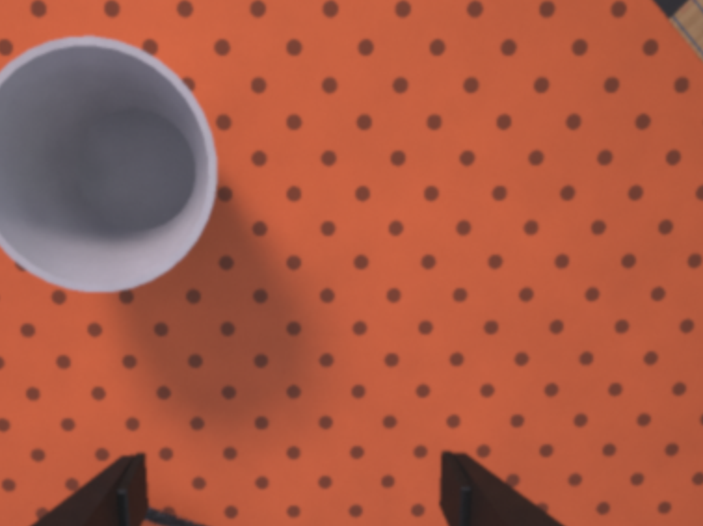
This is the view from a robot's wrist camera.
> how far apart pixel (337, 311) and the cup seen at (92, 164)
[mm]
142 millimeters
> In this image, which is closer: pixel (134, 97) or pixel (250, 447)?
pixel (134, 97)
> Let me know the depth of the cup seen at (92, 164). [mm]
346 millimeters
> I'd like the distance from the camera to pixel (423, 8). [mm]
360 millimeters
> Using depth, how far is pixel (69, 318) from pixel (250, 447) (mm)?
116 millimeters
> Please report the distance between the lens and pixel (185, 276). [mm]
362 millimeters
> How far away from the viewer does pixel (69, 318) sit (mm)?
357 millimeters
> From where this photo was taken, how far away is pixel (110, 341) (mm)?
361 millimeters
